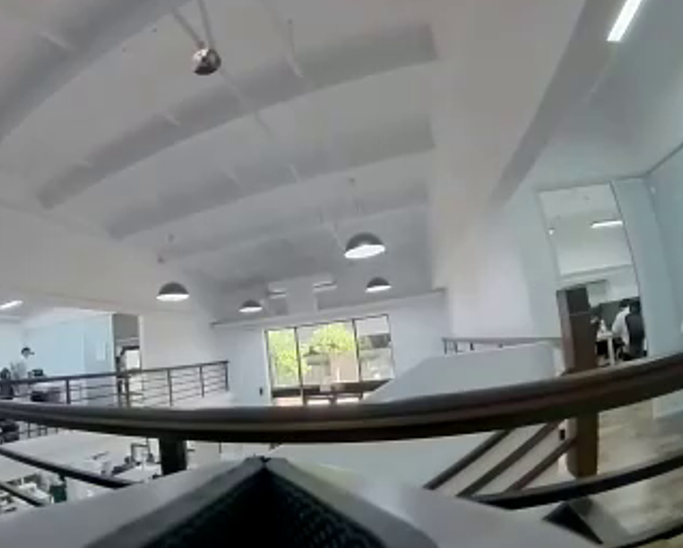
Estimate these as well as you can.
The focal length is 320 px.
Query: Is it the surface at [121, 130] or the surface at [235, 207] that's farther from the camera?
Result: Looks like the surface at [235, 207].
Query: How far would I have to move to get from the surface at [546, 215] to the surface at [235, 207] in a straight line?
Result: About 14.8 feet apart.
Query: Are the camera and the surface at [546, 215] separated by more than 18 feet?
Result: no
Query: Which of the surface at [267, 106] or the surface at [368, 426] is the shorter distance from the camera?
Result: I'd say the surface at [368, 426].
Query: how far away is the surface at [82, 390] from the camera in this shot
Result: Roughly 13.3 feet from the viewpoint.
Query: For this image, determine the depth of the surface at [269, 172].
Result: Roughly 15.6 feet.
Query: I'd like to know the distance between the surface at [267, 106] and the surface at [269, 172].
Result: approx 4.4 feet
